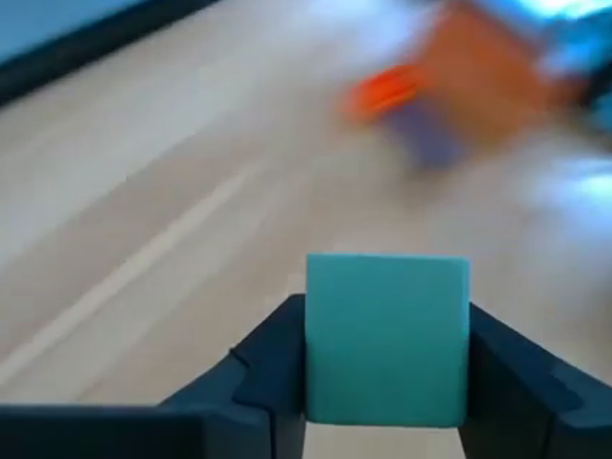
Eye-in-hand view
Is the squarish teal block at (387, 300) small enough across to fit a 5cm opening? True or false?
True.
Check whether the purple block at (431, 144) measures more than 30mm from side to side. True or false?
True.
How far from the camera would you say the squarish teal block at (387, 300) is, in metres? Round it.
Roughly 0.08m.
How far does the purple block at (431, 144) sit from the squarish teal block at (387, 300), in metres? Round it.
Roughly 0.41m.
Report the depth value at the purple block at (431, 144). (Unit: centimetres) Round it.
Roughly 47cm.
